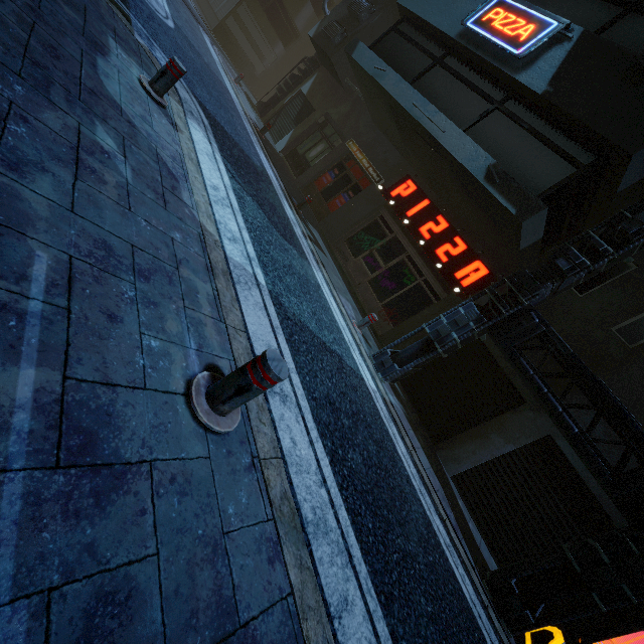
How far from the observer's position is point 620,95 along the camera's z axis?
20.0 feet

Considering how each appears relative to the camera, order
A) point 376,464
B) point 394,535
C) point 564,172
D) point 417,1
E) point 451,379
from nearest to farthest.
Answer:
point 394,535 < point 376,464 < point 564,172 < point 451,379 < point 417,1

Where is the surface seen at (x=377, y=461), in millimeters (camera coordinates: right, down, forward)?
(780, 1948, 4500)

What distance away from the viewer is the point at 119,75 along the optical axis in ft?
13.4

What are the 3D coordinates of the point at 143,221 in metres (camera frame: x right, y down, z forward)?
(-1.55, -0.87, 2.80)

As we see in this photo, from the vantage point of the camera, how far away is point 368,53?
392 inches

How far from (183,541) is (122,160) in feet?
10.6

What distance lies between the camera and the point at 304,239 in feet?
29.8

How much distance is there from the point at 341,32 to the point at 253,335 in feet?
50.4

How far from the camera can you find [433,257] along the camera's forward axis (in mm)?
9445

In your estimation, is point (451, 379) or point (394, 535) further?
point (451, 379)

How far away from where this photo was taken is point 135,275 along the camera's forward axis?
2.34 m

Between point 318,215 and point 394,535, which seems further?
point 318,215

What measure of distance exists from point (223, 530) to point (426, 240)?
9.39 meters

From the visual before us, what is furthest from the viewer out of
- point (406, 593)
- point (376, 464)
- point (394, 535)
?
point (376, 464)

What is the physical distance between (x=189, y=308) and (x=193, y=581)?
1841 millimetres

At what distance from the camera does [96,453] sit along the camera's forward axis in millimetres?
1476

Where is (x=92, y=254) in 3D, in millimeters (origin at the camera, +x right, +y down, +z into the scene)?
(-1501, -443, 2102)

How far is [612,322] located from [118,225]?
9706 millimetres

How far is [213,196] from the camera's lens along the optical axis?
4.71 m

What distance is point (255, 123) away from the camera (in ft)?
45.2

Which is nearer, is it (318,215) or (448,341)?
(448,341)

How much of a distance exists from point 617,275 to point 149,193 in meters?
10.0
